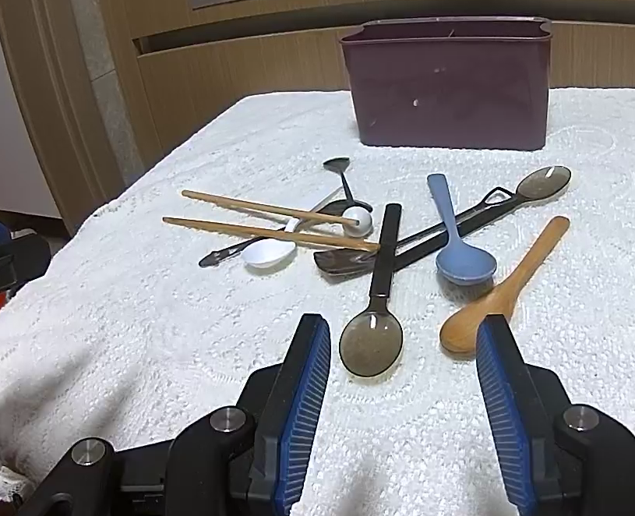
Measured point to point, the wooden spoon @ column 502, row 291 and the dark translucent spoon @ column 374, row 338 are 77mm apart.
Ranking the spot at pixel column 344, row 316 and the purple bin @ column 449, row 81 by depth, the farther comes out as the purple bin @ column 449, row 81.
Measured from the camera, the closer of the long black-handled spoon @ column 506, row 198 and the dark translucent spoon @ column 374, row 338 is the dark translucent spoon.
The purple bin @ column 449, row 81 and the blue spoon @ column 457, row 249 are 168mm apart.
Between the blue spoon @ column 457, row 249 and the spot at pixel column 354, row 487, the lens is nearest to the spot at pixel column 354, row 487.
Between the long black-handled spoon @ column 506, row 198 and the spot at pixel column 74, row 52, the distance is 655mm.
Of the wooden spoon @ column 502, row 291 and the spot at pixel column 410, row 489, the shallower in depth is the spot at pixel column 410, row 489.
